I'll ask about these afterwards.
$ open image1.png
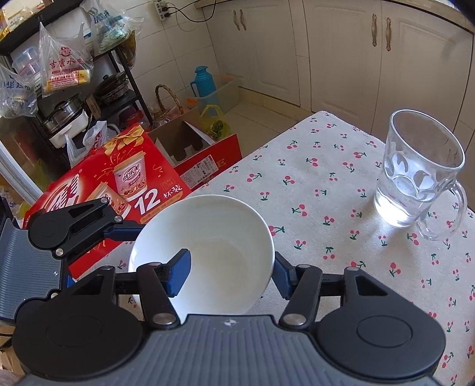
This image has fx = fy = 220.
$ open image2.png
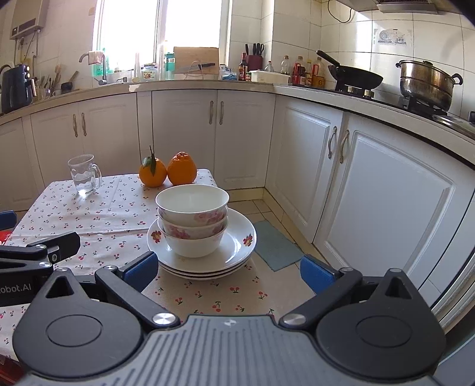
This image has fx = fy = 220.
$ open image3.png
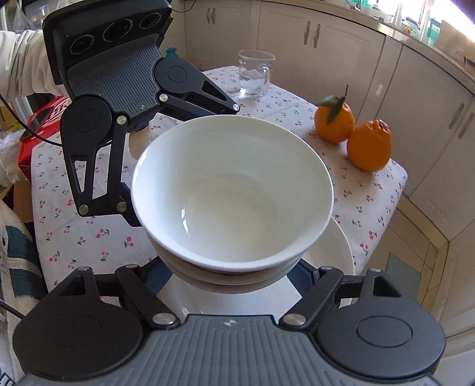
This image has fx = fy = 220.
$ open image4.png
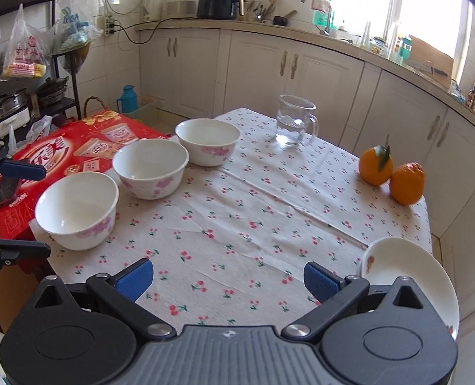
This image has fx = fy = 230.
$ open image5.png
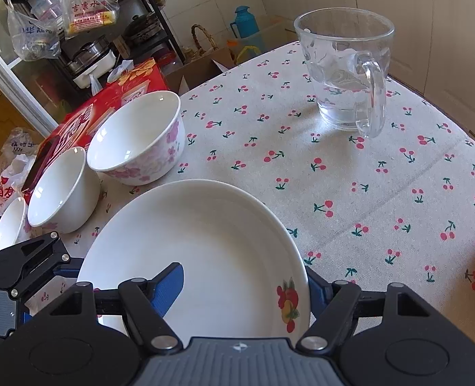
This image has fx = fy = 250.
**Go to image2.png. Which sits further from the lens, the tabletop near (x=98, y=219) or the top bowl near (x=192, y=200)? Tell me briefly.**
I'd go with the tabletop.

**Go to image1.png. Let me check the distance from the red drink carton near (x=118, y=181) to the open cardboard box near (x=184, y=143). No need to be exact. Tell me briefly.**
I get 580 mm.

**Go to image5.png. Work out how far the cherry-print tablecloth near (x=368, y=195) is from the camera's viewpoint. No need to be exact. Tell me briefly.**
174 mm.

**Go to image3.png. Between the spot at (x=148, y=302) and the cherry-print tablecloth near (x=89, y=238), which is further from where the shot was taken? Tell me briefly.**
The more distant is the cherry-print tablecloth near (x=89, y=238).

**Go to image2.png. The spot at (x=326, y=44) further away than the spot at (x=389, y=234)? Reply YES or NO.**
YES.

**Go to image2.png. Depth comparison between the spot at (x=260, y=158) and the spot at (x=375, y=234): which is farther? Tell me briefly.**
The spot at (x=260, y=158) is further away.

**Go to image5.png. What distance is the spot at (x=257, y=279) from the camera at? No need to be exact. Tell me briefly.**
Roughly 142 mm from the viewpoint.

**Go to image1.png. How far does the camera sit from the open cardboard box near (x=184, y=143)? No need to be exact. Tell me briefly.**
I'd estimate 901 mm.

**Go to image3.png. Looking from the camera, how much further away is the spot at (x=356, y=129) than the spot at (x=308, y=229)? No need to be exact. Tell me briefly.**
211 mm farther.

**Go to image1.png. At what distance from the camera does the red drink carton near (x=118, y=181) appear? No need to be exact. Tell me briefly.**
Approximately 364 mm.

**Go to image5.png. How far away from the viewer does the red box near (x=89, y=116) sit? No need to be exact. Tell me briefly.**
I'd say 505 mm.

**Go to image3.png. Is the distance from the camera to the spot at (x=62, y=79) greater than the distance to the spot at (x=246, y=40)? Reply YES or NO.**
NO.

